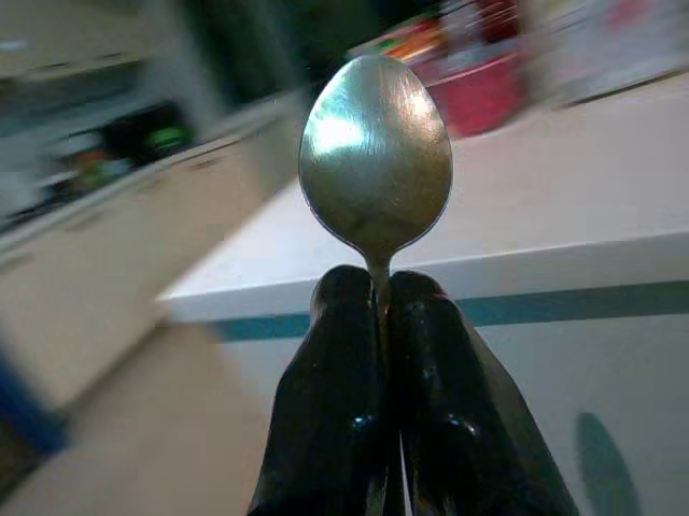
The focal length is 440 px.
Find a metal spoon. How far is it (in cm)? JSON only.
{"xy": [376, 160], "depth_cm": 10.9}
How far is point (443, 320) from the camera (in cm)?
7.0
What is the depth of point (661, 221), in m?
0.239
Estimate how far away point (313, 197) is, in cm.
11.0
